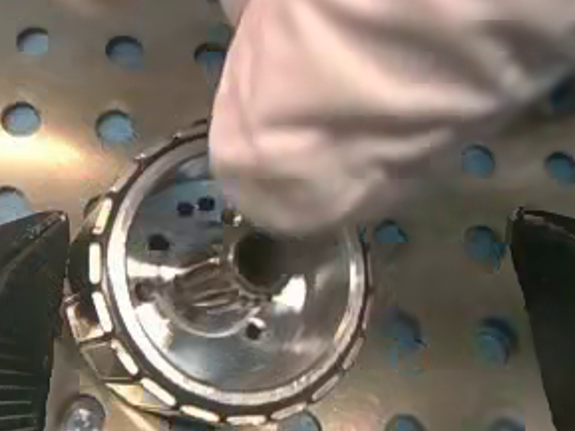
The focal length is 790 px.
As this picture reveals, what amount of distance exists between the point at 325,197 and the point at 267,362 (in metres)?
0.039

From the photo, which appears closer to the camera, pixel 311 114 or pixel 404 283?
pixel 311 114

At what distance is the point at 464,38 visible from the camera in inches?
2.43

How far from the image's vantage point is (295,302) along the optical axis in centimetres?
11.4

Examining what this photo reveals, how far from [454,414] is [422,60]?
77mm

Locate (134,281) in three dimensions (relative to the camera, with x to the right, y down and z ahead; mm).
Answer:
(-21, 9, 109)

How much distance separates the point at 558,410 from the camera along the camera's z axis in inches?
3.97

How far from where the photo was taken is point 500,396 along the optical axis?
0.128 m

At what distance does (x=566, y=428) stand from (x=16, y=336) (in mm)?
64

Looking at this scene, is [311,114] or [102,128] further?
[102,128]

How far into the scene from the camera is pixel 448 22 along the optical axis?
6.1 centimetres

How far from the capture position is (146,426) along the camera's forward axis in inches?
4.53

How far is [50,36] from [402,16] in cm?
9.4

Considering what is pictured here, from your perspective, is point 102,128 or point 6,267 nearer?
point 6,267

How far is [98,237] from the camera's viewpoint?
0.363 feet

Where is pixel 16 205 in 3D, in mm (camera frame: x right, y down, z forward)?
(-44, -2, 125)

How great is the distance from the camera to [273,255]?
113 millimetres

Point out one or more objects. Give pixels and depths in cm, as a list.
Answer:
- roller (219,302): 11.1 cm
